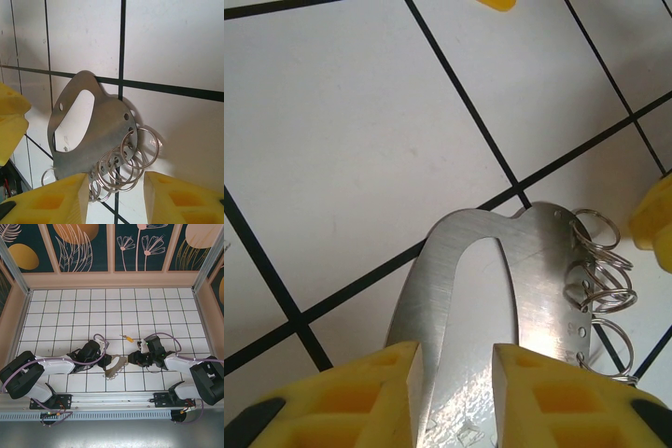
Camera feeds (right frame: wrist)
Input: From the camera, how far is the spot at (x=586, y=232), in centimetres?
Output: approximately 16.8 cm
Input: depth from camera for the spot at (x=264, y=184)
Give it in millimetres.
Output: approximately 116 mm
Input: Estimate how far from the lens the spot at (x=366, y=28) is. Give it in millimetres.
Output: approximately 145 mm
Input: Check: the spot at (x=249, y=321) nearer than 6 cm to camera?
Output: no
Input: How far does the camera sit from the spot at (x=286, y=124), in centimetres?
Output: approximately 12.3 cm
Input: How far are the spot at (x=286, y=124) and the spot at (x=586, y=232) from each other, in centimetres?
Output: approximately 13.1 cm
